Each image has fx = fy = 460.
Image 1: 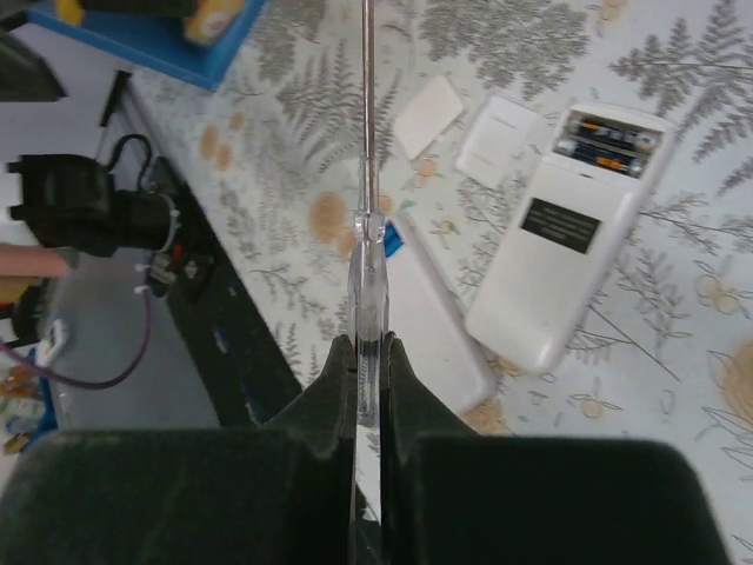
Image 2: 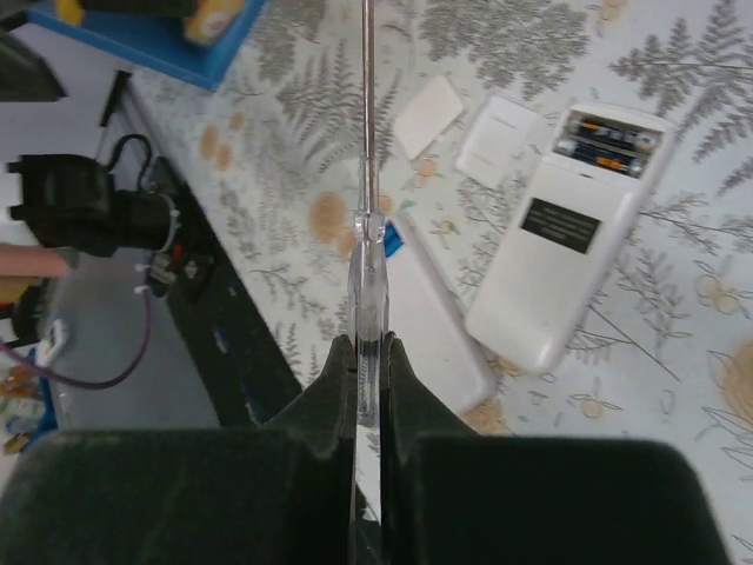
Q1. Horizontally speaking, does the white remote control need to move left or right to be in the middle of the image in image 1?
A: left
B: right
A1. A

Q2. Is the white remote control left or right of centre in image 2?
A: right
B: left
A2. A

